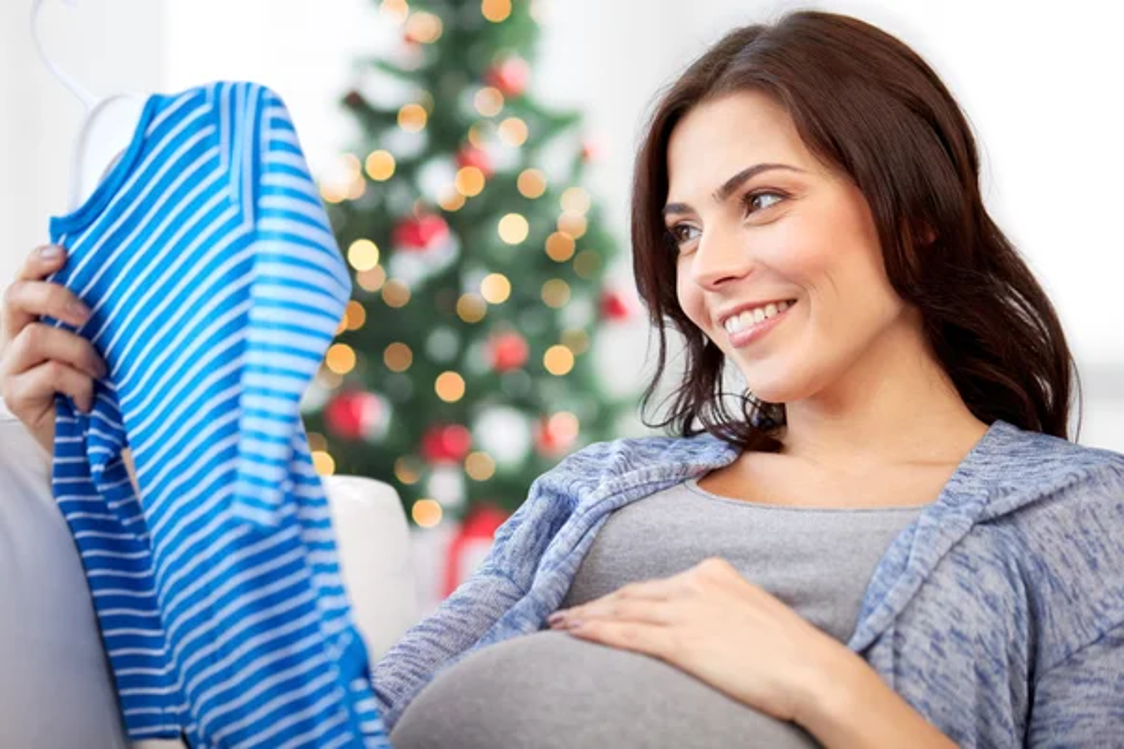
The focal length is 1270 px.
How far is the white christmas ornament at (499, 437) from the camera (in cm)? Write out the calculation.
Edge pixels: (502, 406), (502, 467)
True size ≈ 21.7 cm
Size in pixels = 467 − 406 = 61 px
Distance from the camera = focal length × true size / size in pixels = 1270 × 21.7 / 61 = 451.8 cm
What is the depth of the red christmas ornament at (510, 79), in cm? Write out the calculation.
Edge pixels: (486, 76), (529, 76)
True size ≈ 12.8 cm
Size in pixels = 529 − 486 = 43 px
Distance from the camera = focal length × true size / size in pixels = 1270 × 12.8 / 43 = 378.0 cm
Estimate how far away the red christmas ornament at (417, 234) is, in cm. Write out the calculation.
Edge pixels: (393, 239), (448, 226)
True size ≈ 16.5 cm
Size in pixels = √((448 − 393)² + (239 − 226)²) = 57 px
Distance from the camera = focal length × true size / size in pixels = 1270 × 16.5 / 57 = 367.6 cm
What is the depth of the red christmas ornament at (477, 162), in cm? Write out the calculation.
Edge pixels: (457, 157), (493, 171)
True size ≈ 11.3 cm
Size in pixels = √((493 − 457)² + (171 − 157)²) = 39 px
Distance from the camera = focal length × true size / size in pixels = 1270 × 11.3 / 39 = 368.0 cm
